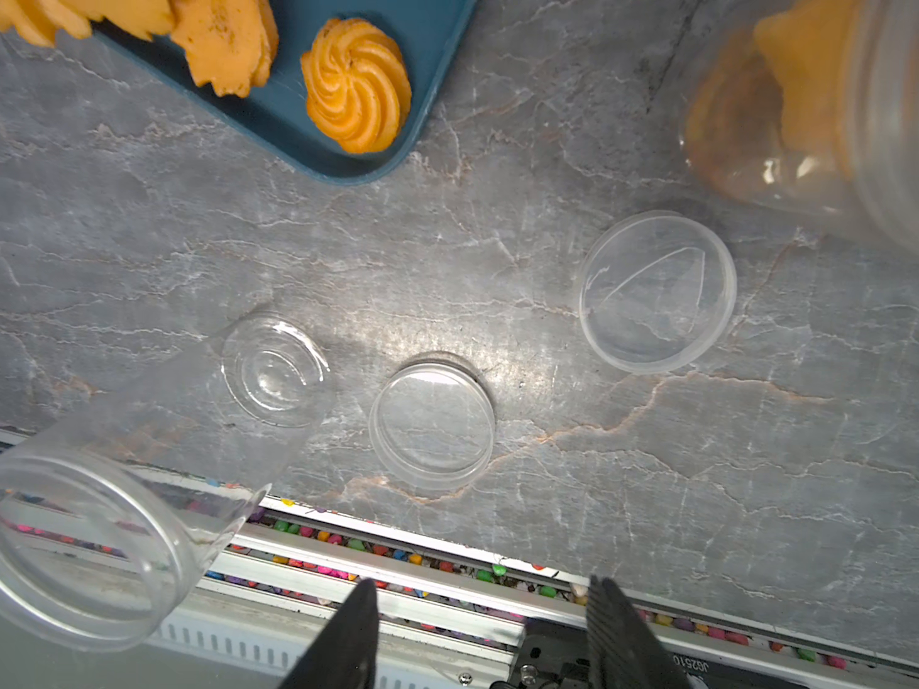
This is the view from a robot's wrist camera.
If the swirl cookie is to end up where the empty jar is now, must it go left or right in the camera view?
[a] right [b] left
[b]
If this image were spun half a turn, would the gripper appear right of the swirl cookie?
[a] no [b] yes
[a]
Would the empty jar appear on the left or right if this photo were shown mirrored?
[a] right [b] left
[a]
